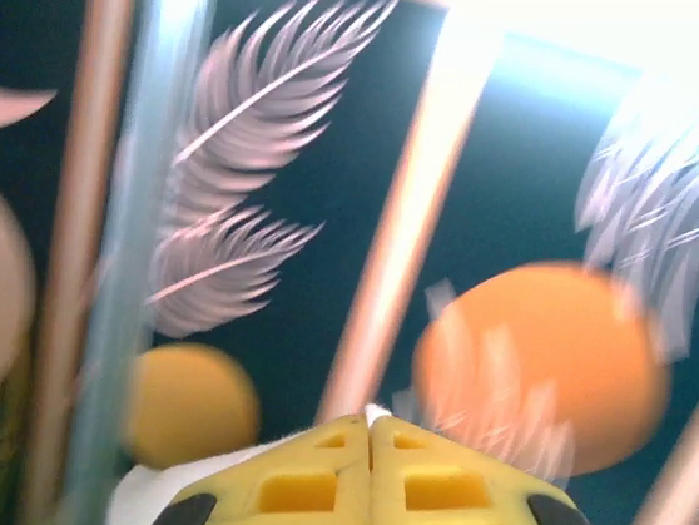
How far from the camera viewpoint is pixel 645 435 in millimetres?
481

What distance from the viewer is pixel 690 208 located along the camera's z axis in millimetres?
416

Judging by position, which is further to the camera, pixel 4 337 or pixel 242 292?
pixel 242 292

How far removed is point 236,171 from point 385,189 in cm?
14.5

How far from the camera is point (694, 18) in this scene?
379 millimetres

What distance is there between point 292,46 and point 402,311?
0.266 metres

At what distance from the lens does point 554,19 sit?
1.299 ft

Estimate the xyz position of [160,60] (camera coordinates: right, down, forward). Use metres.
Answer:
(-0.165, -0.177, 0.434)

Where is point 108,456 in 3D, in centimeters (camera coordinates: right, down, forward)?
(-28.5, 23.0, 58.7)

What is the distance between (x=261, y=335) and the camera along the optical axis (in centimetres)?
52.8

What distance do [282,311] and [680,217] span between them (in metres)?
0.380

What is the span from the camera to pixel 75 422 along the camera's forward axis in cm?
54.3

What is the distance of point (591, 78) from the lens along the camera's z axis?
401mm

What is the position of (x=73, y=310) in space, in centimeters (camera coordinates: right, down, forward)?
(-26.7, 4.6, 48.0)

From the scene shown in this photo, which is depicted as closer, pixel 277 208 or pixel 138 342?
pixel 277 208

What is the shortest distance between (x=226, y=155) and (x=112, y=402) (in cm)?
31.3

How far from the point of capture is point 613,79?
0.399 metres

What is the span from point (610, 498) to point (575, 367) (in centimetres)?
15.1

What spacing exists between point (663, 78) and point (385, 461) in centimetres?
44.2

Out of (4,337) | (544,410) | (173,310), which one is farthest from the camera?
(173,310)

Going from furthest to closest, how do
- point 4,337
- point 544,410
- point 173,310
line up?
point 173,310
point 544,410
point 4,337

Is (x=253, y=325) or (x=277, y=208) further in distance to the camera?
(x=253, y=325)

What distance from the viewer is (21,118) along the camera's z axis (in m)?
0.407
